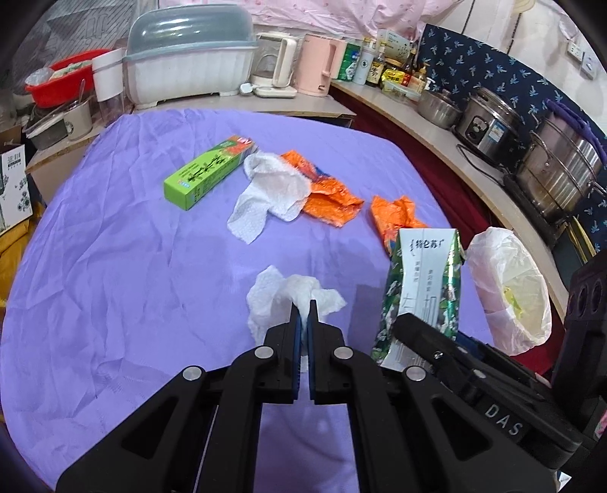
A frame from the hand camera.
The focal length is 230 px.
**Question:** Determine whether the white paper towel located at (269, 193) is located at a distance greater than 40 centimeters from the camera. Yes or no?
**Answer:** no

**Question:** Find the distance between the green box located at (207, 173) and the camera. Report lengths in cm.
**Answer:** The camera is 25.2 centimeters from the green box located at (207, 173).

**Question:** So how far away from us is the point at (148, 236) in this picture in cm?
**Answer:** I'd say 20.9 centimeters.

**Question:** The purple tablecloth located at (113, 265) — depth in cm?
**Answer:** Estimated at 17.8 centimeters.

**Question:** Along the viewing direction, how far away is the point at (237, 277) in cm?
**Answer:** 21.1 centimeters from the camera.

**Question:** the depth at the point at (132, 120) in cm?
**Answer:** 34.6 centimeters.

